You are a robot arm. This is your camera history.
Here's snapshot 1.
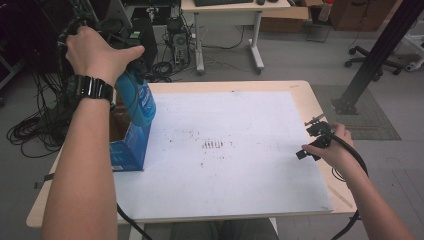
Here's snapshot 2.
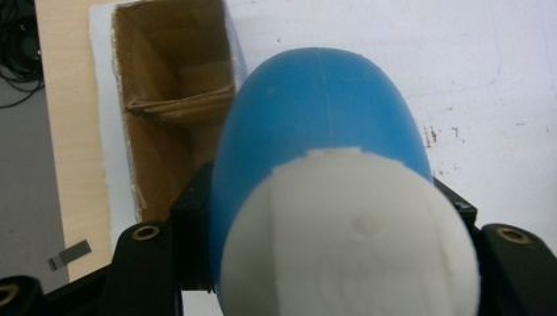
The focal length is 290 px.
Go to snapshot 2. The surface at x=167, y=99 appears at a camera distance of 350 mm.
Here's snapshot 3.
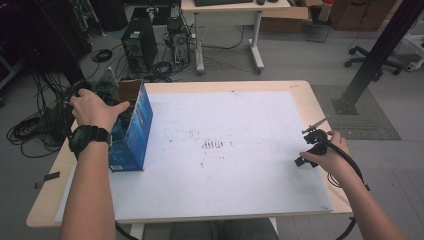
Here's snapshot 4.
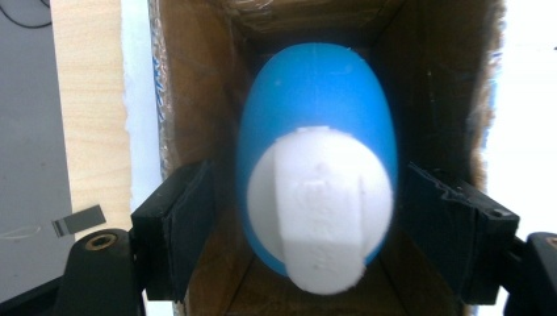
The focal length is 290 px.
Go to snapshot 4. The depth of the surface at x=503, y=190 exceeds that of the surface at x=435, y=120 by 133 mm.
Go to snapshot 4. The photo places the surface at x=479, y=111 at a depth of 83 mm.
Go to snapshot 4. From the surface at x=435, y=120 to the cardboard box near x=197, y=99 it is 93 mm.
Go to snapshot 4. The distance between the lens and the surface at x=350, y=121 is 67 mm.
